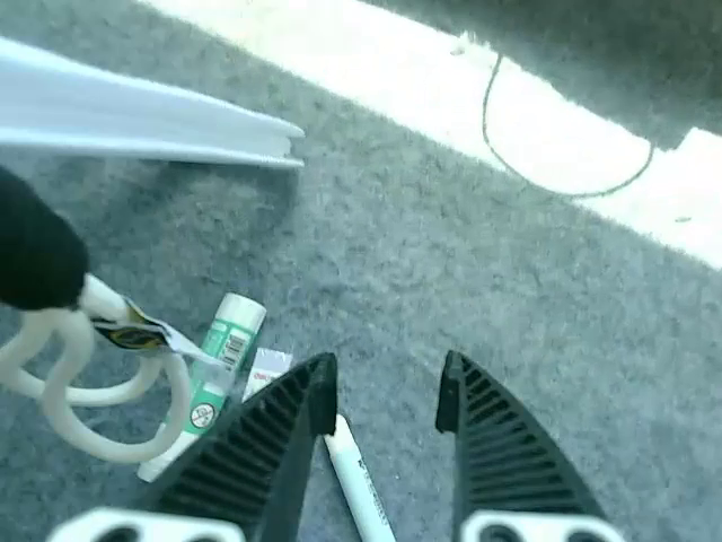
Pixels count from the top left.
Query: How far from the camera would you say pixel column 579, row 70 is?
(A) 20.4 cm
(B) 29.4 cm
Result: B
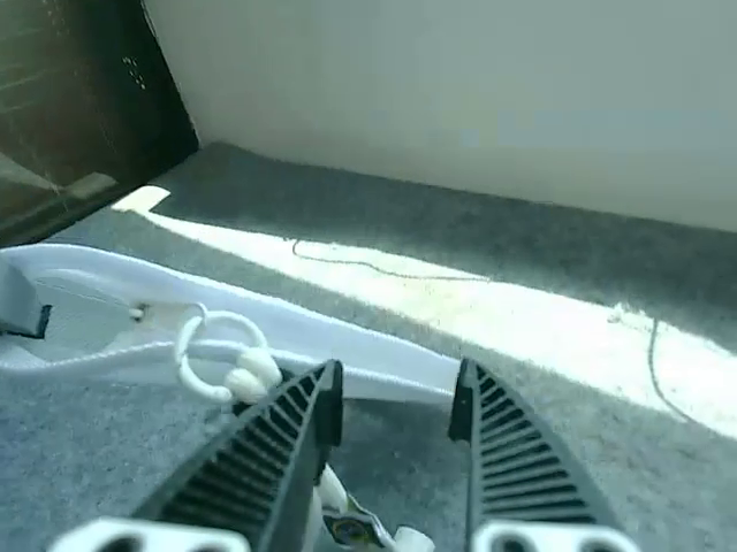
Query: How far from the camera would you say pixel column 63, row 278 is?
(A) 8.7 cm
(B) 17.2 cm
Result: B
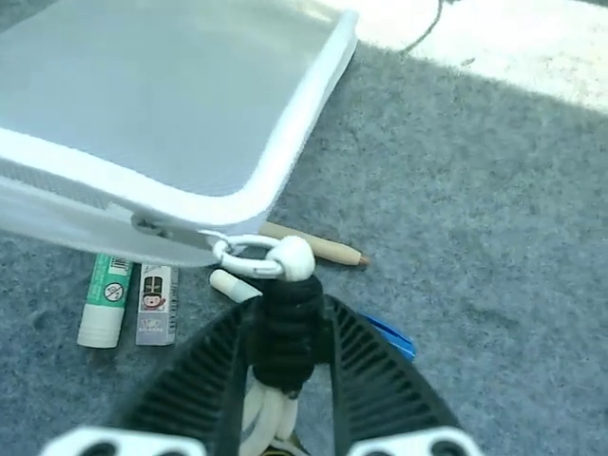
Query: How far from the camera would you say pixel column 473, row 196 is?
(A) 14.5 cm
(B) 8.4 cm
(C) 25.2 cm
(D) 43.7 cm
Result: C
